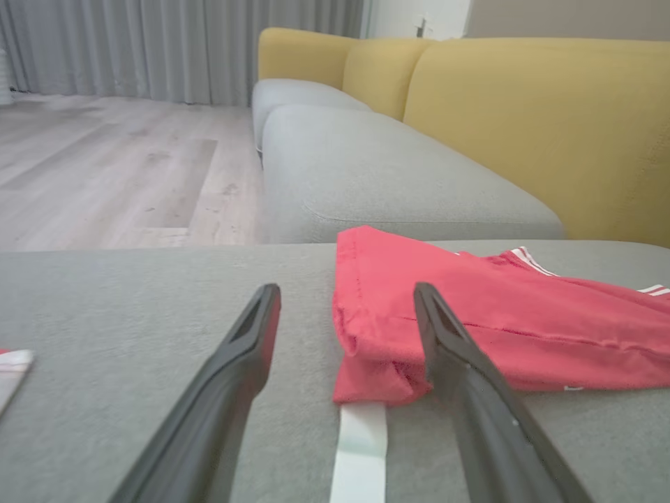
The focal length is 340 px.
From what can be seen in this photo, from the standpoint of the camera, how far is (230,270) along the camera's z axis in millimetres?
317

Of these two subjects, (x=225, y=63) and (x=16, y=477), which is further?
(x=225, y=63)

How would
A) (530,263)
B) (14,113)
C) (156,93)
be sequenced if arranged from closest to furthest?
(530,263), (14,113), (156,93)

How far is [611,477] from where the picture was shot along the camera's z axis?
0.169 m

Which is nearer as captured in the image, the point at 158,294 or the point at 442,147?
the point at 158,294

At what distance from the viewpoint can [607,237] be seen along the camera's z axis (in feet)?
2.149

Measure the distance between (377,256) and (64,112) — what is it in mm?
3026

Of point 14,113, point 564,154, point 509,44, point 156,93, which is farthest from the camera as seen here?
point 156,93

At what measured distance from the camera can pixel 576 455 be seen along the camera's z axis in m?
0.178

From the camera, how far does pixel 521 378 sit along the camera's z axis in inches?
7.94

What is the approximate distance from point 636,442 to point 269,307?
242mm

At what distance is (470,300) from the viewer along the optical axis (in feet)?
0.778

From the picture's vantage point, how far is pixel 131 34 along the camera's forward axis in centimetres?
290.2

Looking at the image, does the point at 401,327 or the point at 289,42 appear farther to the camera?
the point at 289,42

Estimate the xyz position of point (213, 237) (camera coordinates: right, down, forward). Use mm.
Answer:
(-387, -43, 1106)

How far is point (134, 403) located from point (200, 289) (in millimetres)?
112

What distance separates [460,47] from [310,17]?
8.112ft

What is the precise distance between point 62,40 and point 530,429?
3.984 metres

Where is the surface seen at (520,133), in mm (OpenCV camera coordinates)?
(471, -298, 854)

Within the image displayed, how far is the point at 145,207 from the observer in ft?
4.102

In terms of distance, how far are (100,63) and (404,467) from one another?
12.640ft

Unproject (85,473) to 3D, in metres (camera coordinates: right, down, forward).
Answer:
(-0.116, 0.103, 0.152)

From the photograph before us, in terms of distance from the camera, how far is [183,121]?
2.487 m
